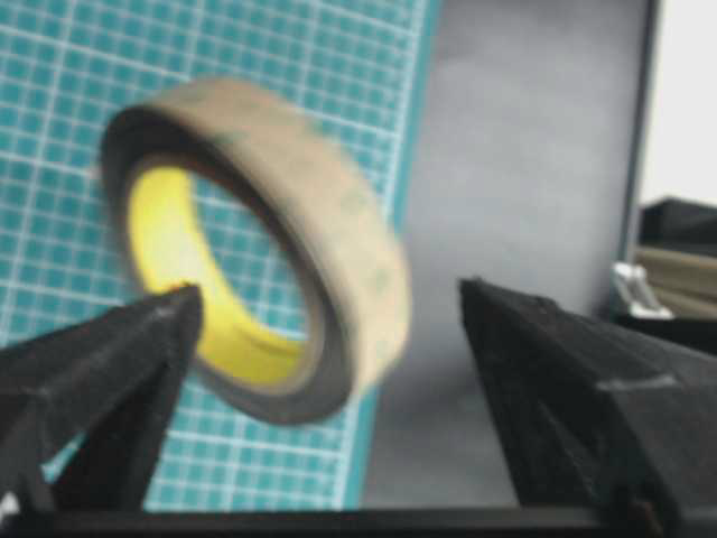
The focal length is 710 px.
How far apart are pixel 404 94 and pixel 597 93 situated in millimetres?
110

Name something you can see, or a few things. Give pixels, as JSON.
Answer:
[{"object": "foam", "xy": [337, 248]}]

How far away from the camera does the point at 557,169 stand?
1.183 feet

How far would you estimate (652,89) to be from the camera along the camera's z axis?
0.381 m

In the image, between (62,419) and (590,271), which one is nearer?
(62,419)

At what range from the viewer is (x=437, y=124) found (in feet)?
1.118

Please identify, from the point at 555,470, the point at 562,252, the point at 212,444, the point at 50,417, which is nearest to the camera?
the point at 50,417

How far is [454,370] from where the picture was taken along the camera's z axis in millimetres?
340

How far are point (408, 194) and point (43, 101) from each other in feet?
0.533

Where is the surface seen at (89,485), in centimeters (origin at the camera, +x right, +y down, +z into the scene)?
(-4.3, 3.7, 11.9)

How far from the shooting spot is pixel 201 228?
303 millimetres

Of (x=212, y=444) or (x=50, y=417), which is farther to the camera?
(x=212, y=444)

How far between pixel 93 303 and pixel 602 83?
273mm

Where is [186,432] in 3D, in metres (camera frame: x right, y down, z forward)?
(-0.067, 0.071, 0.302)

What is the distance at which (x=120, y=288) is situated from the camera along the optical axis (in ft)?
0.959

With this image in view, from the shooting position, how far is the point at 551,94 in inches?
14.23

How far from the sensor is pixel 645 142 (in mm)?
382

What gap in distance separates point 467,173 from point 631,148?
9.9cm
